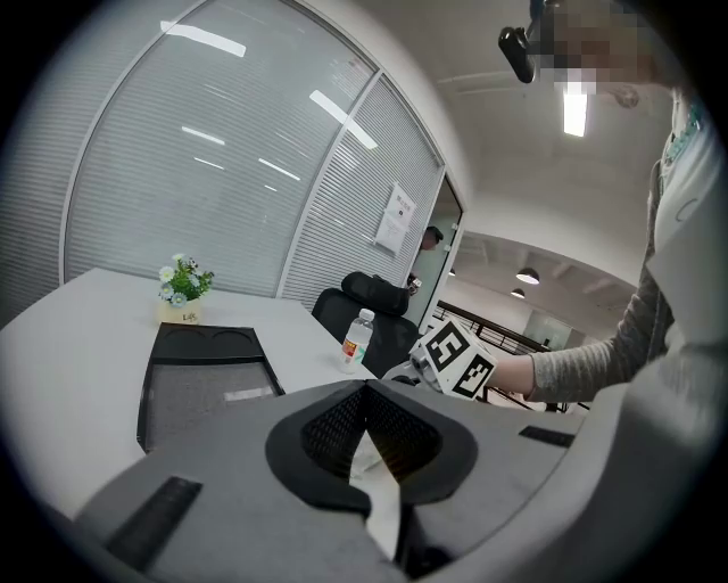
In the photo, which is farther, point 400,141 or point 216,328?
point 400,141

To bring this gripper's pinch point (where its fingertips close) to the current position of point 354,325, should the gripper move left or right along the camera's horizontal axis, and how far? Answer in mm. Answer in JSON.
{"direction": "left", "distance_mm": 38}

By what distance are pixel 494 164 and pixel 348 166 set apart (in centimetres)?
274.0

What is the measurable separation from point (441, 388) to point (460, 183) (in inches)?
90.86

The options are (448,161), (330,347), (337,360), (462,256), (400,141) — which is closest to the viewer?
(337,360)

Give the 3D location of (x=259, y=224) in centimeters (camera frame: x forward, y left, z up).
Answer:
(68.3, 48.2, 31.2)

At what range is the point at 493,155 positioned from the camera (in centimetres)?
191.6

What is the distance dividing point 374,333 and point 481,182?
2.868 metres

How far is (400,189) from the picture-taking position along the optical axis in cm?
115.2

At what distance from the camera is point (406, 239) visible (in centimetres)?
140.6

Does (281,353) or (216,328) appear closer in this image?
(216,328)

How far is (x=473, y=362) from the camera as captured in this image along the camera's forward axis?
0.164m

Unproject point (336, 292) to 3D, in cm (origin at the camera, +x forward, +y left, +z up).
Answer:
(88.4, 15.3, 0.4)

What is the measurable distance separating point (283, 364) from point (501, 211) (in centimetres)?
292.2

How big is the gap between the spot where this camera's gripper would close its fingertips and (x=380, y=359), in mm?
637

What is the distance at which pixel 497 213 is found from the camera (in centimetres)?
193.0

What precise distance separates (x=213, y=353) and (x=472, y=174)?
9.608 ft

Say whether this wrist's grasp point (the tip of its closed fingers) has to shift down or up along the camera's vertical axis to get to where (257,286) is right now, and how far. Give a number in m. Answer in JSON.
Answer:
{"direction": "up", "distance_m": 0.086}

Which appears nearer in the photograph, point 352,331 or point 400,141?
point 352,331

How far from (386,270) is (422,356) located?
1180 mm

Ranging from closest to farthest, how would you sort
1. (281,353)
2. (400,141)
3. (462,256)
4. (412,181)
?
(281,353), (400,141), (412,181), (462,256)

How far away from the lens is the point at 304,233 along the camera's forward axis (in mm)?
838

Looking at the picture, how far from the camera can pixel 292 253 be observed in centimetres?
81.5

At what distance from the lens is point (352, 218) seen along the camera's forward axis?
993 mm

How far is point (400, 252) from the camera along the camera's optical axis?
55.51 inches

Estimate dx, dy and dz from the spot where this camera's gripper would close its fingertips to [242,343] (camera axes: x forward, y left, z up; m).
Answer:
(0.186, 0.255, -0.048)

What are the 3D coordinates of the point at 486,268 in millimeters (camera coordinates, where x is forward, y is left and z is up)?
(3692, -2970, 610)
